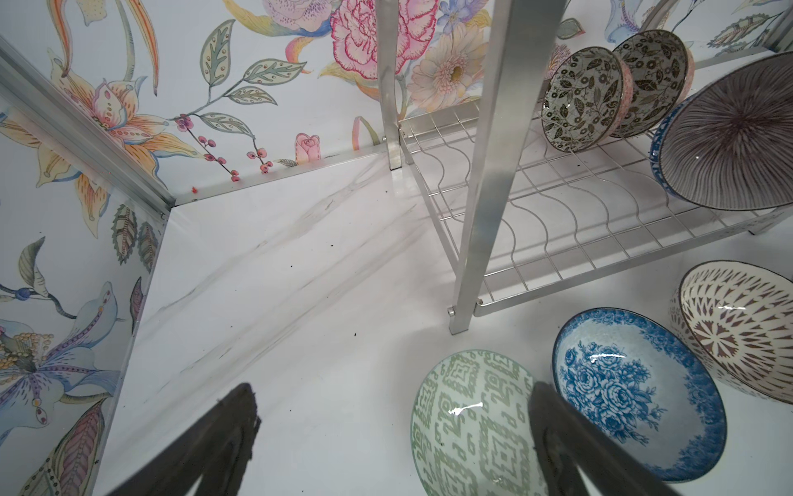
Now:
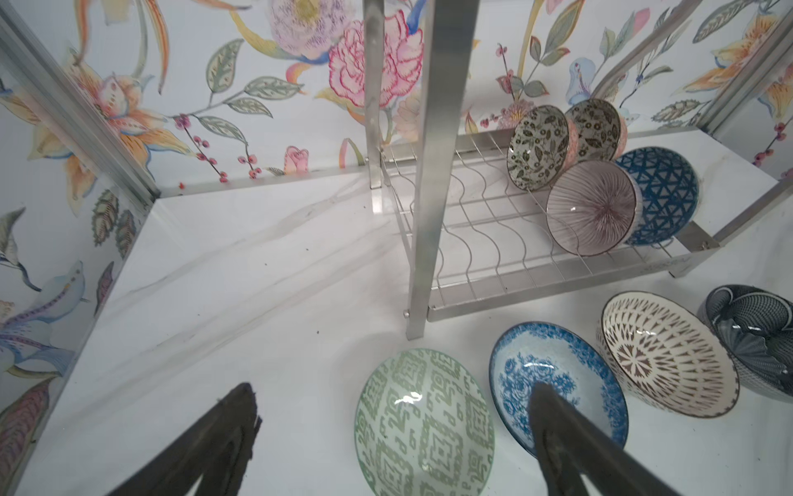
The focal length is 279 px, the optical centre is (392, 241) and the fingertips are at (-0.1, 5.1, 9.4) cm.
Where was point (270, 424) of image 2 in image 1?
[318, 439]
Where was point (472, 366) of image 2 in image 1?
[530, 362]
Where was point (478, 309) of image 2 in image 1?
[531, 298]
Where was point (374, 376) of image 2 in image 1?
[424, 384]
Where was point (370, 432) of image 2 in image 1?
[427, 443]
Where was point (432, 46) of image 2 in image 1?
out of view
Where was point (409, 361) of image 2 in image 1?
[460, 364]
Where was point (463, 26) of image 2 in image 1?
out of view
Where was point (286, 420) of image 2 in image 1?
[336, 434]
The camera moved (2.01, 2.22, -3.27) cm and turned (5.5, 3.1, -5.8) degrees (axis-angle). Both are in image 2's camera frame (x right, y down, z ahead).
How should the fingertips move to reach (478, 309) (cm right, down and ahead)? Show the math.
Same point in image 1: (531, 298)
Lens distortion: small
Corrected for the turn = (531, 298) rotated by (-5.5, -3.1, 5.8) degrees = (508, 338)
Disparity in x = 508 - 478 = 30 px
Pixels from centre = 508 - 392 = 116 px
Depth = (focal length * move right - pixels from centre * move ahead) / disparity = (279 * 2.01 - 116 * (-3.27)) / 30 = (560.79 - (-379.32)) / 30 = 940.11 / 30 = 31.3 cm
Right of the camera: about 9.6 cm
Down from the camera: about 7.2 cm
Offset = (right, down, depth) - fingertips = (9.6, 7.2, 31.3) - (-0.1, 5.1, 9.4) = (9.7, 2.1, 21.9) cm
Between the fingers? no
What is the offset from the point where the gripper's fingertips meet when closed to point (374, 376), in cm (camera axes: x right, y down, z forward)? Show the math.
Same point in image 1: (424, 384)
Lens distortion: small
Corrected for the turn = (424, 384) rotated by (-5.5, -3.1, 5.8) degrees = (393, 421)
Disparity in y = 421 - 376 = 45 px
Pixels from centre = 421 - 241 = 180 px
Depth = (focal length * move down - pixels from centre * move ahead) / disparity = (279 * 2.22 - 180 * (-3.27)) / 45 = (619.38 - (-588.6)) / 45 = 1207.98 / 45 = 26.8 cm
Right of the camera: about -1.8 cm
Down from the camera: about 12.2 cm
Offset = (right, down, depth) - fingertips = (-1.8, 12.2, 26.8) - (-0.1, 5.1, 9.4) = (-1.7, 7.1, 17.4) cm
Between the fingers? no
